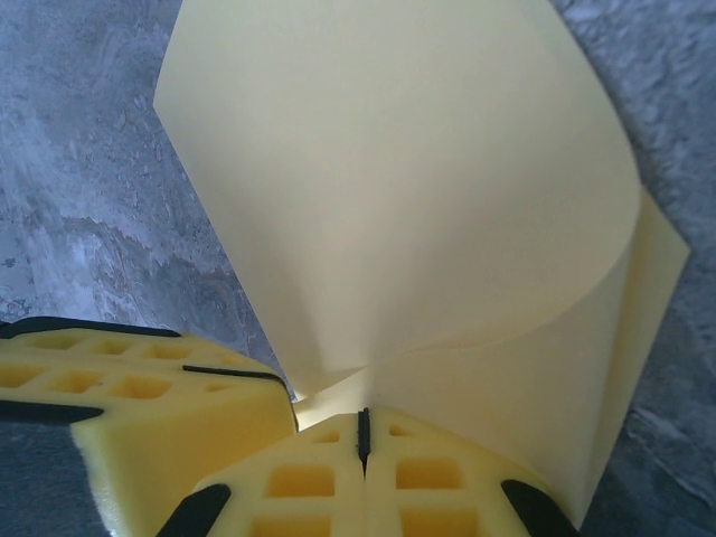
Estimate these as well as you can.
Question: checking depth order, the point at (x=126, y=20) or the point at (x=137, y=516) nearer the camera? Format: JSON
Answer: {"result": "point at (x=137, y=516)"}

Question: what is distance of the point at (x=52, y=476) to the camera
(in centimetres) A rough figure will do. Format: JSON
Answer: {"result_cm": 7}

Question: What's the front-to-back distance from the point at (x=545, y=511) to the point at (x=33, y=135), relative to the camera, in centimetres? A rough figure will do. Format: JSON
Answer: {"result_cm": 23}

Question: does the point at (x=88, y=452) exceed 17 centimetres in distance from the camera
Format: JSON
Answer: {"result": false}

Question: I need the actual distance from the point at (x=126, y=20) to the point at (x=52, y=476), not the on-screen one. (in centimetres) A rough figure will do. Format: JSON
Answer: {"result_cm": 13}

Question: Give me the depth of the point at (x=597, y=465). (in centimetres) A rough figure will do. Format: JSON
Answer: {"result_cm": 6}

Question: dist the point at (x=597, y=465) to the point at (x=88, y=452), in centimetres? A rough figure will do. Format: JSON
Answer: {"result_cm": 8}

